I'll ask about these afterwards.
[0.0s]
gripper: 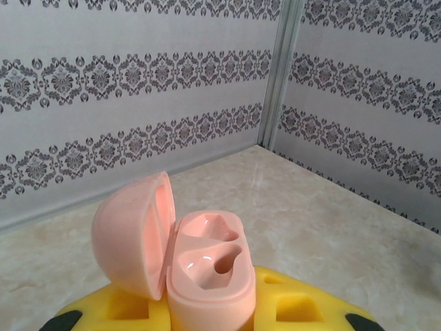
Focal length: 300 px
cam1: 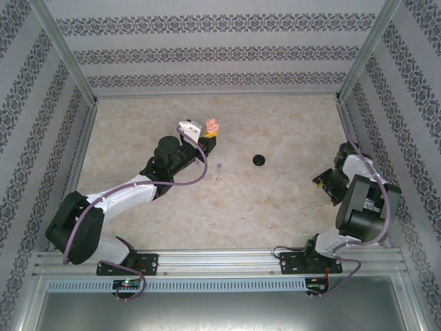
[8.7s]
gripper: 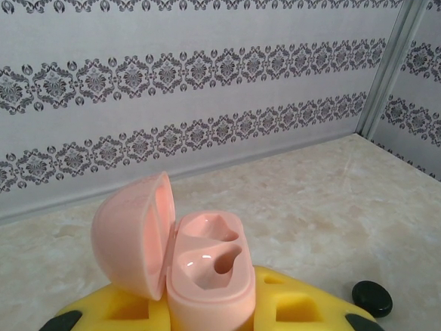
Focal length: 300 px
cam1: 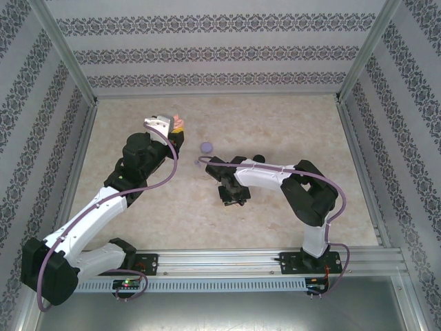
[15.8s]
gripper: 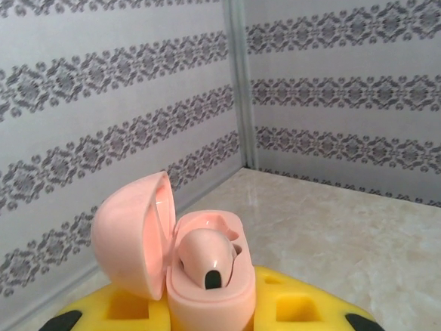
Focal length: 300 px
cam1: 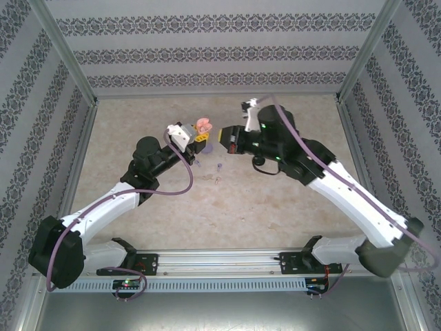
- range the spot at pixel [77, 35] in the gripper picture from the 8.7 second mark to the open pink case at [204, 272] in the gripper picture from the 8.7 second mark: 0.46 m
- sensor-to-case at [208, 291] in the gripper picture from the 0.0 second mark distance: 0.06 m
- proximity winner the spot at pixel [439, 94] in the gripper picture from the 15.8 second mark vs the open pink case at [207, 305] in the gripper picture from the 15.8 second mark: The open pink case at [207, 305] in the gripper picture from the 15.8 second mark
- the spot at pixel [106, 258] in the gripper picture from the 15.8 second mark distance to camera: 0.06 m
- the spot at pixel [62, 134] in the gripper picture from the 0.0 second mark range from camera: 0.47 m
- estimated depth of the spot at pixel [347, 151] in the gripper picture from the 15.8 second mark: 0.73 m
